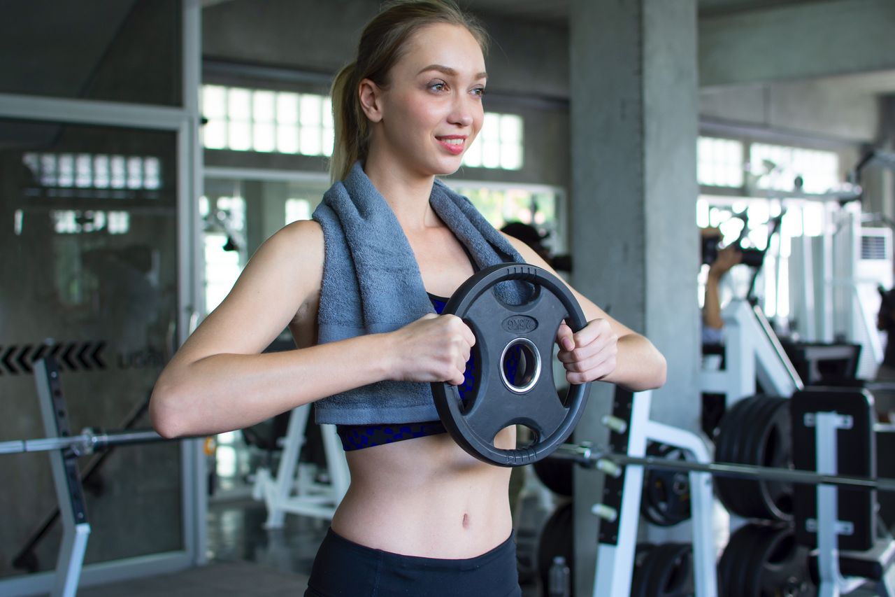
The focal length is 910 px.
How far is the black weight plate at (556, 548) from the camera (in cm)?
364.3
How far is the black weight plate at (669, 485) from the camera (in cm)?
317.2
